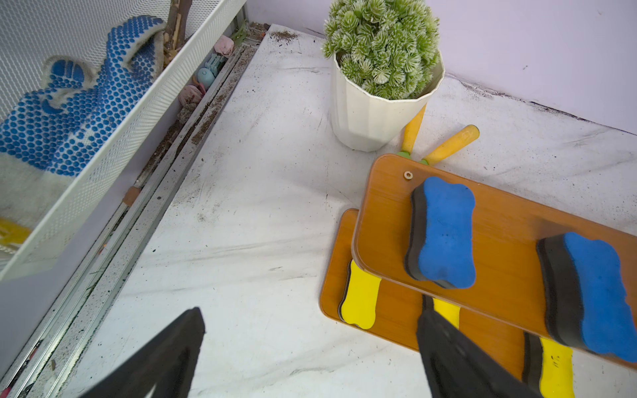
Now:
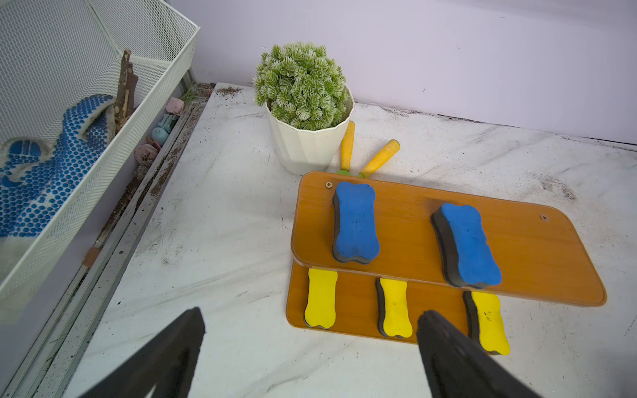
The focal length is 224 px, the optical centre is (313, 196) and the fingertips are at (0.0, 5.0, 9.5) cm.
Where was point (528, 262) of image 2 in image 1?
out of view
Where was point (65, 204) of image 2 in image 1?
[105, 145]
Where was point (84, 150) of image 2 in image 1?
[128, 83]
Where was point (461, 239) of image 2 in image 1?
[589, 287]
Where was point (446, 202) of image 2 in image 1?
[569, 230]
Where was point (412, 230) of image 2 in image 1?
[510, 256]
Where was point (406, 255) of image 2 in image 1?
[498, 287]
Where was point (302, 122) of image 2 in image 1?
[375, 86]
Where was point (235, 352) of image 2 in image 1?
[262, 327]
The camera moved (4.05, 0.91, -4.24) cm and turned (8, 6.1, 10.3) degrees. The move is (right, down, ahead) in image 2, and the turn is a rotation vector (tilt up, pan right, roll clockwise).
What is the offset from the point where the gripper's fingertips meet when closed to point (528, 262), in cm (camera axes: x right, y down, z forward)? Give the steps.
Same point in image 1: out of view, so can't triangulate
Depth by eye ≈ 21.6 cm
Right of the camera ≈ 20.9 cm
Down from the camera ≈ 6.1 cm
From the fingertips = (right, down, depth) - fingertips = (20.9, 6.1, 21.6) - (0.0, 5.0, 9.5) = (20.9, 1.1, 12.1) cm
Between the fingers? no
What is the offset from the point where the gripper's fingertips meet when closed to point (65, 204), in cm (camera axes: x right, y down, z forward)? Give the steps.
Same point in image 1: (105, 145)
Lens distortion: small, but non-square pixels can throw off triangulation
Depth by eye ≈ 15.5 cm
Right of the camera = (x - centre x) * depth / focal length = (65 - 313) * 15.5 / 224 = -17.2 cm
Down from the camera = (y - centre y) * depth / focal length = (204 - 196) * 15.5 / 224 = 0.6 cm
From the fingertips = (right, down, depth) - fingertips = (-17.2, 0.6, 15.5) - (0.0, 5.0, 9.5) = (-17.2, -4.4, 6.0) cm
Between the fingers? no
